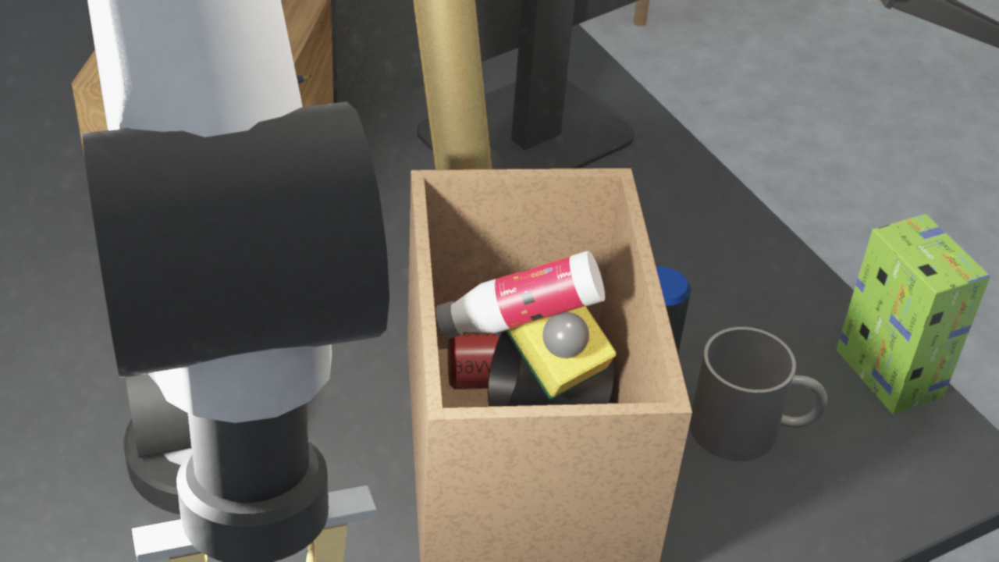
- The mug at 742,411 width?
A. 12cm B. 21cm C. 35cm D. 7cm
- A
- open gripper how much for the ball at 566,335?
A. 4cm B. 2cm C. 6cm
- A
- Width across the box at 911,312, please.
A. 11cm B. 6cm
- A
- Which lies at the greater depth: the monitor or the box at 911,312?
A. the box B. the monitor
- B
- From end to end, how long is the box at 911,312?
A. 25cm B. 13cm C. 18cm D. 35cm
- C
